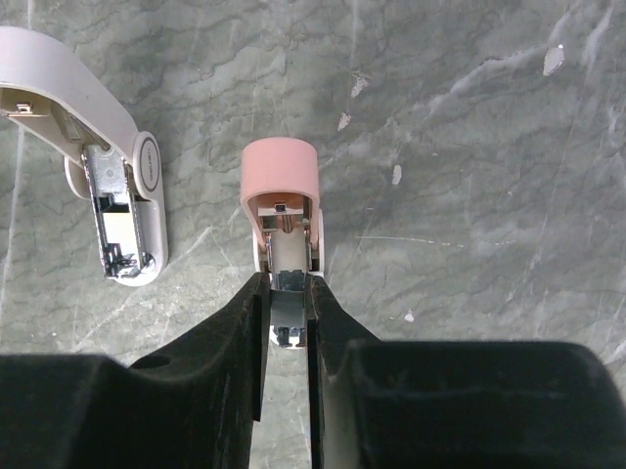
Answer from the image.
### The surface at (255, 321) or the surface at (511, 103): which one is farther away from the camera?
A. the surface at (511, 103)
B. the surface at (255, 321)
A.

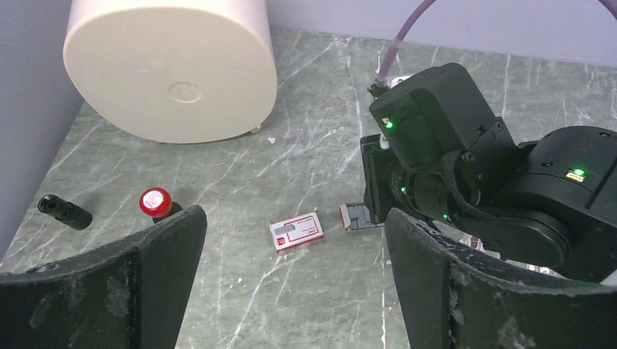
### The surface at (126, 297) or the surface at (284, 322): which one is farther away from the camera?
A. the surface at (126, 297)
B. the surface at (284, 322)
B.

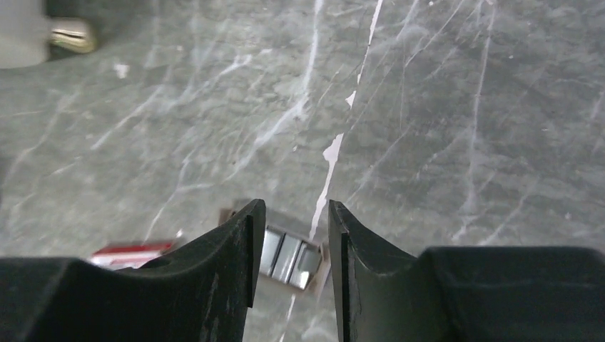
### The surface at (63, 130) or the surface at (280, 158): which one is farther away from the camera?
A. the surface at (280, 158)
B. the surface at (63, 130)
B.

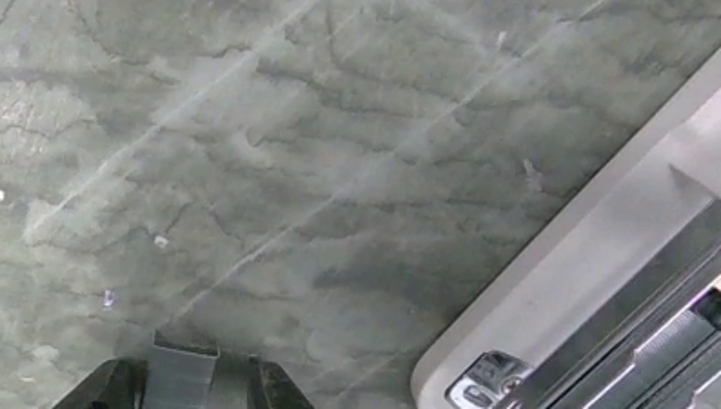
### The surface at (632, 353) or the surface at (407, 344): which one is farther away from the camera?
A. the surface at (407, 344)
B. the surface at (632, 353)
A.

